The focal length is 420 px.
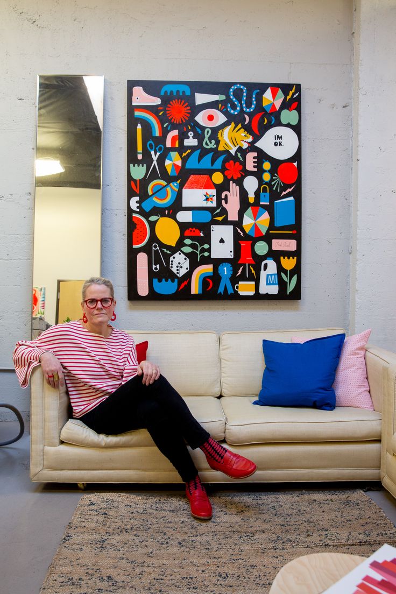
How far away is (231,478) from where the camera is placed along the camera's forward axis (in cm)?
204

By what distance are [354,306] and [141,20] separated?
8.26 feet

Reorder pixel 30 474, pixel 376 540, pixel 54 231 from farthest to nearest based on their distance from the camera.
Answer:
pixel 54 231 > pixel 30 474 > pixel 376 540

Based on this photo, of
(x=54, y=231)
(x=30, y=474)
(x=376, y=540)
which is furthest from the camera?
(x=54, y=231)

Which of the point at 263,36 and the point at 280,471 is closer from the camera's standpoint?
the point at 280,471

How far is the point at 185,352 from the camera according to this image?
8.63 feet

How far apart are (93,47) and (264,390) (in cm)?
261

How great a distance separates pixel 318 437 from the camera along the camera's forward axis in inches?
81.7

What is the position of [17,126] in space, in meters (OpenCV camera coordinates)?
(-1.28, -1.20, 2.97)

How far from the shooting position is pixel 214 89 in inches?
116

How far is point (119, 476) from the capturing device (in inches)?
82.2

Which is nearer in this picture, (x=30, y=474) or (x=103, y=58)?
(x=30, y=474)

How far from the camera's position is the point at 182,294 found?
9.75 ft

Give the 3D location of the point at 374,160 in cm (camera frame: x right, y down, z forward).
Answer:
(122, -95, 292)

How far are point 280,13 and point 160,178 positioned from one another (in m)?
1.47

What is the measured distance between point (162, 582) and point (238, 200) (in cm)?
228

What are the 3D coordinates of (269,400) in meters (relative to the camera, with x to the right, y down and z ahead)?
(0.40, 0.57, 2.31)

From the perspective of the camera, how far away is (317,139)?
3041 millimetres

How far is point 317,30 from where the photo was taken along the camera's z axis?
3.02m

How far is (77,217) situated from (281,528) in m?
2.24

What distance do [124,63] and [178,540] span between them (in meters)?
2.96

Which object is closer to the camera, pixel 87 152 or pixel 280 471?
pixel 280 471

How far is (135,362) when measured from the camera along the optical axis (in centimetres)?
226
